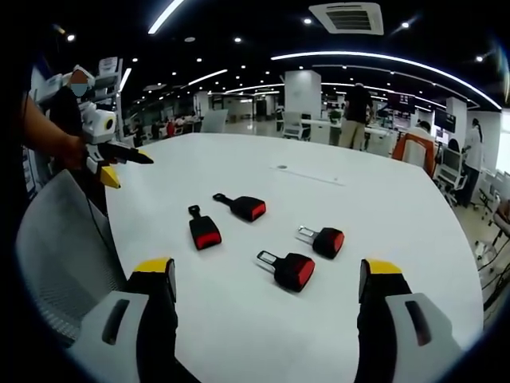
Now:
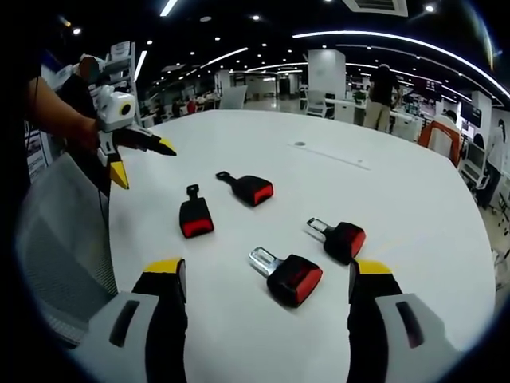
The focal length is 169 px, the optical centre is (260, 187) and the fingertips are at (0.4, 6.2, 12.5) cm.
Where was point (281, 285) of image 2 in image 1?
[286, 274]
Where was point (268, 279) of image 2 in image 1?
[274, 274]
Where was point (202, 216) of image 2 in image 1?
[211, 230]
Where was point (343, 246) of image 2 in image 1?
[328, 245]
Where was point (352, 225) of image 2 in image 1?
[333, 229]
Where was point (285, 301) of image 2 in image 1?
[290, 287]
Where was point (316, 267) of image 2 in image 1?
[310, 260]
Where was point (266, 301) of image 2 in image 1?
[273, 289]
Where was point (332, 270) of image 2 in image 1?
[322, 263]
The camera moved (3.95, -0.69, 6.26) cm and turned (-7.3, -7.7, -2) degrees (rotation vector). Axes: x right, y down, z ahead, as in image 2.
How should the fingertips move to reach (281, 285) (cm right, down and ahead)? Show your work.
Same point in image 1: (286, 274)
Lens distortion: large, but it has little effect on this depth
Without the rotation = (286, 274) rotated by (7.3, 7.7, 2) degrees = (305, 251)
Shift in y = 251 − 285 = -34 px
Pixels from centre = 251 − 187 = 64 px
Depth = (focal length × move down − pixels from centre × move ahead) ÷ shift = (169 × (-0.69) − 64 × 6.26) ÷ (-34) = (-116.61 − 400.64) ÷ (-34) = -517.25 ÷ (-34) = 15.2 cm
Right of the camera ≈ 2.2 cm
Down from the camera ≈ 10.2 cm
Offset = (right, down, depth) − fingertips = (2.2, 10.2, 15.2) − (0.4, 6.2, 12.5) = (1.8, 4.0, 2.7) cm
Would the fingertips close on that exact spot? no
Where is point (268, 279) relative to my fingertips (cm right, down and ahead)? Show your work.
Same point in image 1: (274, 274)
Lens distortion: large, but it has little effect on this depth
Without the rotation = (274, 274) rotated by (7.3, 7.7, 2) degrees = (293, 250)
Shift in y = 250 − 279 = -29 px
Pixels from centre = 250 − 187 = 63 px
Depth = (focal length × move down − pixels from centre × move ahead) ÷ shift = (169 × (-0.69) − 63 × 6.26) ÷ (-29) = (-116.61 − 394.38) ÷ (-29) = -510.99 ÷ (-29) = 17.6 cm
Right of the camera ≈ 1.0 cm
Down from the camera ≈ 10.9 cm
Offset = (right, down, depth) − fingertips = (1.0, 10.9, 17.6) − (0.4, 6.2, 12.5) = (0.6, 4.7, 5.1) cm
Would the fingertips close on that exact spot? no
